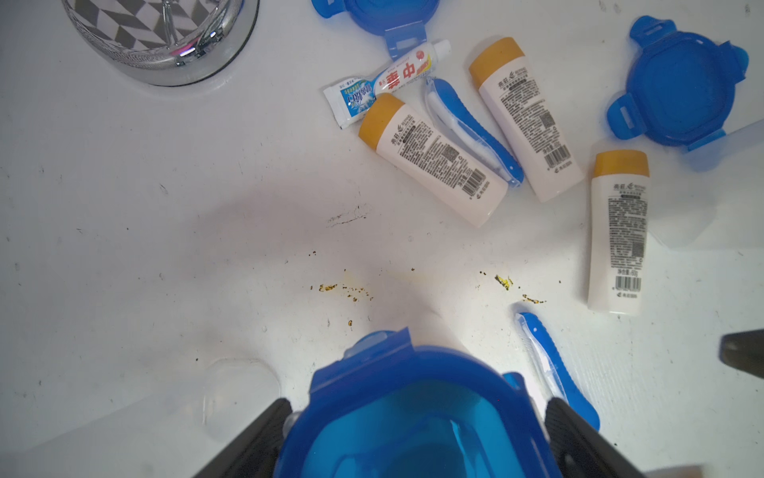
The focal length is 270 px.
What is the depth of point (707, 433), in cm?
22.0
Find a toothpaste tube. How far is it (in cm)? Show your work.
Position in the image: (351, 96)
Opposite edges: (332, 109), (445, 57)
Apparent size = √((445 − 332)² + (109 − 57)²) = 124 px
Actual size ≈ 10.1 cm
Depth = focal length × actual size ÷ apparent size = 270 × 10.1 ÷ 124 = 22.0 cm
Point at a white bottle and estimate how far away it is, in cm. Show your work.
Position in the image: (502, 75)
Opposite edges: (488, 47), (561, 192)
Apparent size = √((561 − 488)² + (192 − 47)²) = 162 px
Actual size ≈ 12.0 cm
Depth = focal length × actual size ÷ apparent size = 270 × 12.0 ÷ 162 = 20.0 cm
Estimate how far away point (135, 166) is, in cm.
22.4
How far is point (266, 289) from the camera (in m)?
0.222
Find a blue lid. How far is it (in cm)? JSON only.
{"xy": [677, 100], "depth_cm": 21.6}
